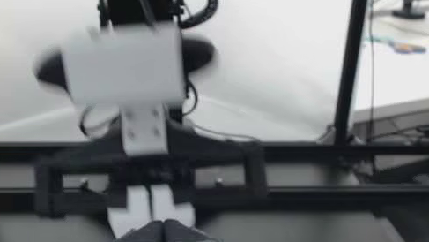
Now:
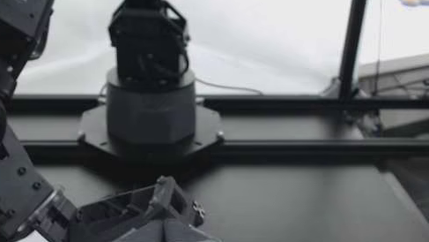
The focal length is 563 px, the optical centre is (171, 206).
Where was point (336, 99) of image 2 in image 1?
[332, 145]
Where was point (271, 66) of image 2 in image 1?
[269, 114]
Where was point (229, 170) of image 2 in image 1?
[229, 217]
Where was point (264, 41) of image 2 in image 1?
[261, 90]
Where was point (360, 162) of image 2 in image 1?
[356, 207]
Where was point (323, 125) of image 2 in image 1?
[320, 172]
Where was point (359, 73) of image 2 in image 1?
[355, 120]
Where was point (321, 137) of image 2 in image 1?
[317, 183]
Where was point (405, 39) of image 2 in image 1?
[399, 86]
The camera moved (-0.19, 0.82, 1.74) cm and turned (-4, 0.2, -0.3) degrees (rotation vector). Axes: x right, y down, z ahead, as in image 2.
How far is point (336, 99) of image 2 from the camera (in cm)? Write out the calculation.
Same point in image 1: (332, 145)
Lens distortion: small
Without the rotation = (332, 145) rotated by (4, -0.2, 0.3) degrees = (332, 106)
Shift in y = 106 - 99 = 7 px, too small to triangulate
Depth ~ 88.9 cm
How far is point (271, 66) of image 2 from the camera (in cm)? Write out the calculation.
Same point in image 1: (269, 114)
Lens distortion: small
Without the rotation = (269, 114) rotated by (4, -0.2, 0.3) degrees = (269, 74)
Shift in y = 74 - 66 = 8 px, too small to triangulate
Depth ~ 95.0 cm
